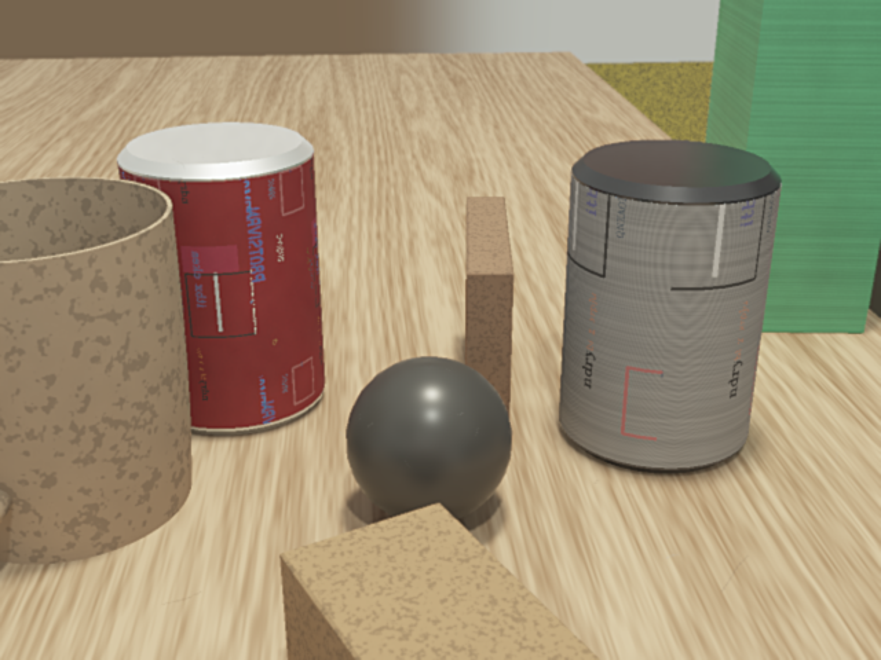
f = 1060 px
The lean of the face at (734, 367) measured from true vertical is 0 degrees.
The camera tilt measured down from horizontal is 24 degrees.
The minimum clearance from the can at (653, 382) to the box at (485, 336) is 0.8 inches.
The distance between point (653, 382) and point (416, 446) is 3.7 inches.
